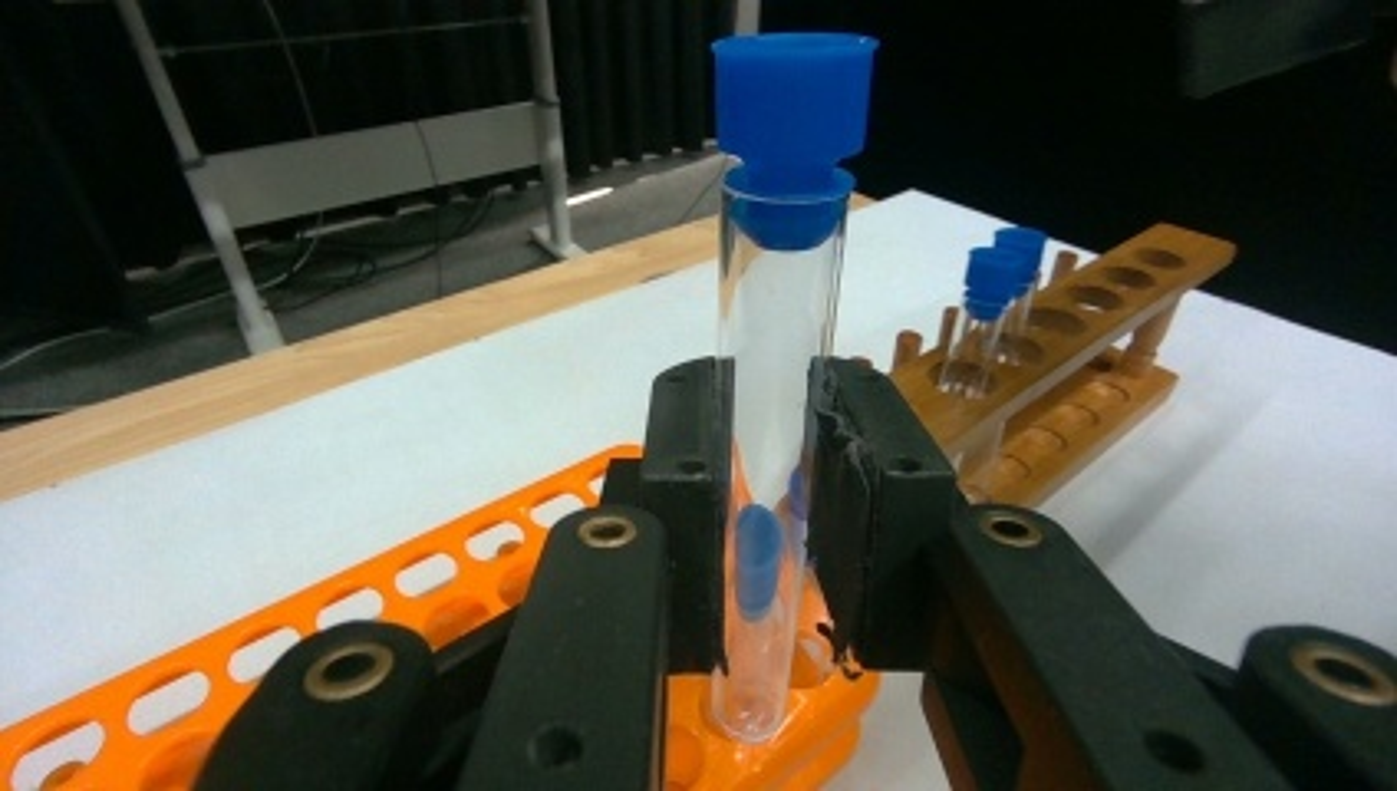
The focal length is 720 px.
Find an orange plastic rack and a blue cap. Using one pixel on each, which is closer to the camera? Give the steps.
Orange plastic rack: at (123, 736), depth: about 17.2 cm
Blue cap: at (993, 271), depth: about 21.5 cm
Comparison: 17.2 < 21.5
Closer: orange plastic rack
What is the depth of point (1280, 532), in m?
0.297
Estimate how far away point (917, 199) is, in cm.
59.6
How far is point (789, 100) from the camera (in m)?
0.063
